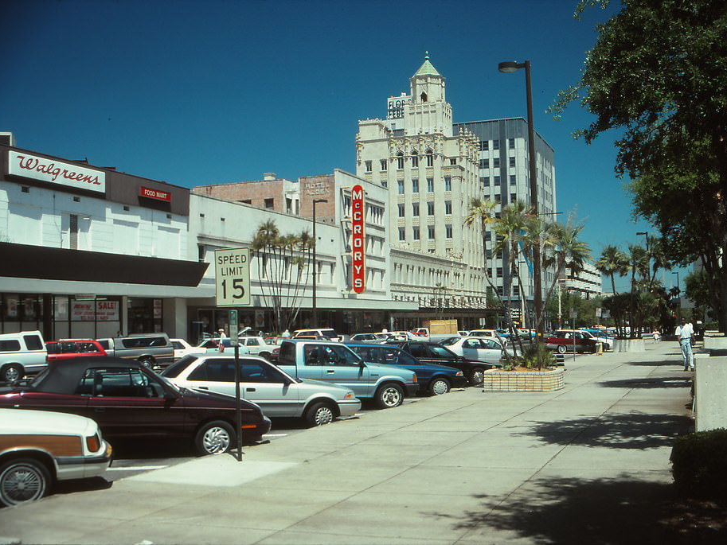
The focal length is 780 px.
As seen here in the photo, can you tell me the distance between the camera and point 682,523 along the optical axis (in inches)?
282

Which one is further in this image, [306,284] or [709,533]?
[306,284]

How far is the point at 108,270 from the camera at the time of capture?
41097mm

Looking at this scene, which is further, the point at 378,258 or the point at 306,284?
the point at 378,258

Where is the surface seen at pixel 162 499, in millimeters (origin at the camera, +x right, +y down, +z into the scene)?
(-2335, 2631, 9018)

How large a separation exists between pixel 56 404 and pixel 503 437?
7.12 meters

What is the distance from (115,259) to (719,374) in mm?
35658

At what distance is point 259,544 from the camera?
7076 millimetres

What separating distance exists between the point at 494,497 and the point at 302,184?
61.2 metres

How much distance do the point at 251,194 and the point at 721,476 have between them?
209 feet

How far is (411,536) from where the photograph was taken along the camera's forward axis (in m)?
7.22

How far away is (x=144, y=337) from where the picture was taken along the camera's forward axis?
36.5 meters

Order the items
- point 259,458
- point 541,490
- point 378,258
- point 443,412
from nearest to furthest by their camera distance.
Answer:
point 541,490
point 259,458
point 443,412
point 378,258

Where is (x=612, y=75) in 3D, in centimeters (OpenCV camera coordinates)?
(365, -288, 1129)

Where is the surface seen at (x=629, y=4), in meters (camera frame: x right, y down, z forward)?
(3.92, -3.95, 11.36)

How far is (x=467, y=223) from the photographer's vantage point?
29.9 meters

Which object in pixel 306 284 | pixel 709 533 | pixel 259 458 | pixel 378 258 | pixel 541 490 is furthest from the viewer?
pixel 378 258

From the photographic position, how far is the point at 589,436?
506 inches

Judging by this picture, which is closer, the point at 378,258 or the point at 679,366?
the point at 679,366

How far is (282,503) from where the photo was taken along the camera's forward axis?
28.7ft

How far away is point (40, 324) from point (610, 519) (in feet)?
116

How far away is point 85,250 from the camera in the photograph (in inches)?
1567

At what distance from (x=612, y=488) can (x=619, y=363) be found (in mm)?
29207
